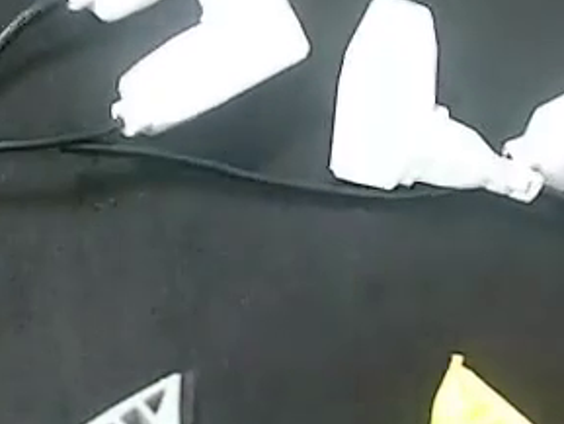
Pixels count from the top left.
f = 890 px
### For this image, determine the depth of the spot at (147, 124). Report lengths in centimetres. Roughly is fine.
The camera is 24 cm from the spot at (147, 124).

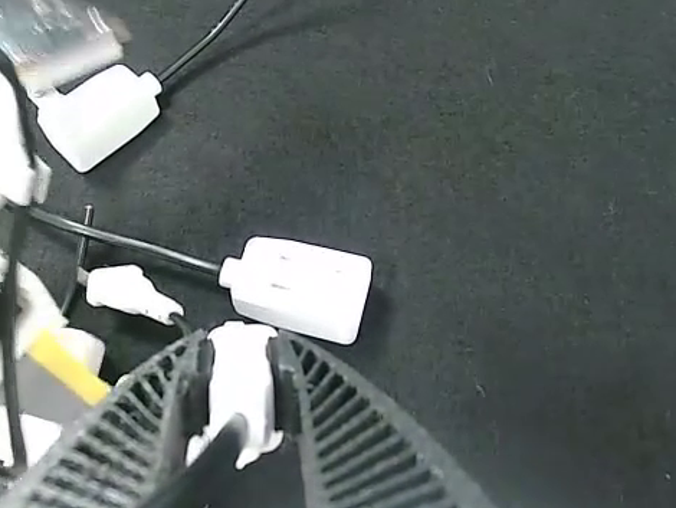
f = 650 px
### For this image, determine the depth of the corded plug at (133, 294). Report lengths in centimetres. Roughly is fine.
The camera is 24 cm from the corded plug at (133, 294).

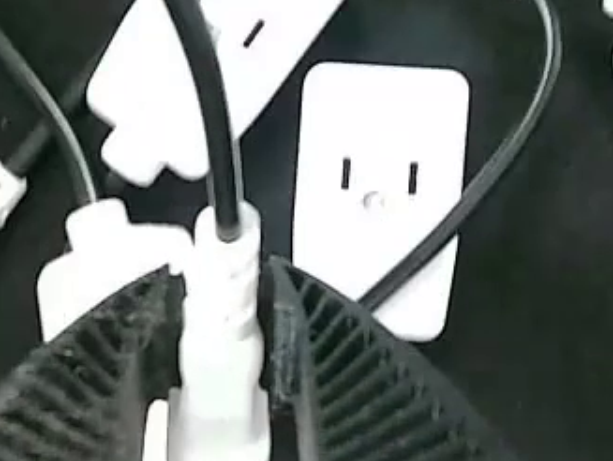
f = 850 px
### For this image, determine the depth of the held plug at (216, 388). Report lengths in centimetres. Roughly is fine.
The camera is 13 cm from the held plug at (216, 388).

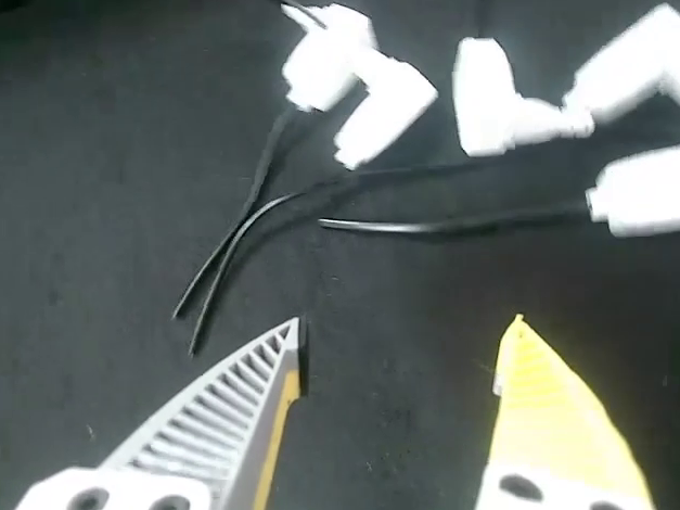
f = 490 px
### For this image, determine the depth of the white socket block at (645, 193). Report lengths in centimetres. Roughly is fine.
The camera is 22 cm from the white socket block at (645, 193).

